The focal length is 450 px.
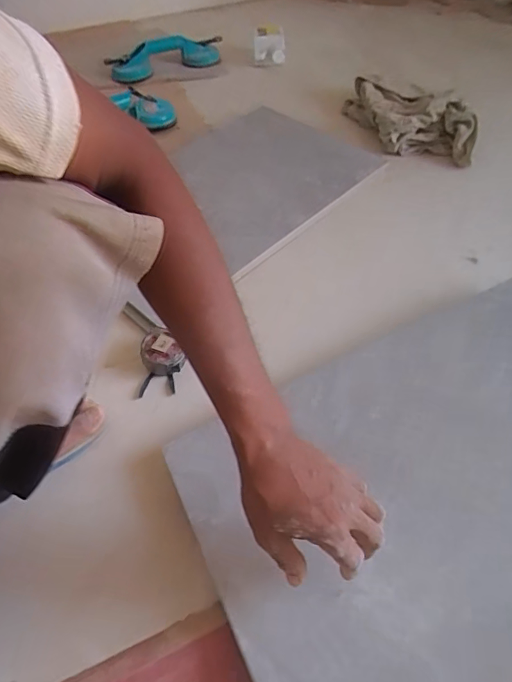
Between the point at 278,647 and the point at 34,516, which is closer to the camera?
the point at 278,647

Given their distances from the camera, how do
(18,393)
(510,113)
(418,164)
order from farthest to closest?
(510,113)
(418,164)
(18,393)

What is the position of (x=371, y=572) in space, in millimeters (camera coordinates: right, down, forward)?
(114, 230, 448)

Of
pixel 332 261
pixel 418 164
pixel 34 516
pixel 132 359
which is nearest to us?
pixel 34 516

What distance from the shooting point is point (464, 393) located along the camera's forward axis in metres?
0.56

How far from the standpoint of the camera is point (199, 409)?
1.984 ft

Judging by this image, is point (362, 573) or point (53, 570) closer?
point (362, 573)

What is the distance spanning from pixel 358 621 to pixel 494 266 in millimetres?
599

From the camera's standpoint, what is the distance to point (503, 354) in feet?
1.92

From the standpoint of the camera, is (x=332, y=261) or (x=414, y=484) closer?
(x=414, y=484)

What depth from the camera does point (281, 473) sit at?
349 millimetres

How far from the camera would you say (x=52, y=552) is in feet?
1.74

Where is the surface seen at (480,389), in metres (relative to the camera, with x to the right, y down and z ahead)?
(0.277, 0.060, 0.557)

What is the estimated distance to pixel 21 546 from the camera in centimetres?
52.5

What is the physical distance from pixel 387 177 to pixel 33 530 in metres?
0.86

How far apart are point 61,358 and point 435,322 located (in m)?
0.55

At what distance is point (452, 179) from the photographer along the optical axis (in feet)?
3.00

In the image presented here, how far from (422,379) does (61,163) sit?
483 millimetres

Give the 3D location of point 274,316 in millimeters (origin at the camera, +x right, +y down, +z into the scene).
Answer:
(33, -43, 803)

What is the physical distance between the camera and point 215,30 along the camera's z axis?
4.466 feet

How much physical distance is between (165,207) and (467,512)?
1.412 feet

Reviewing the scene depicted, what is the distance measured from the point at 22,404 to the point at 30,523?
353 millimetres

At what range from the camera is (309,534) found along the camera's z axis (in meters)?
0.34
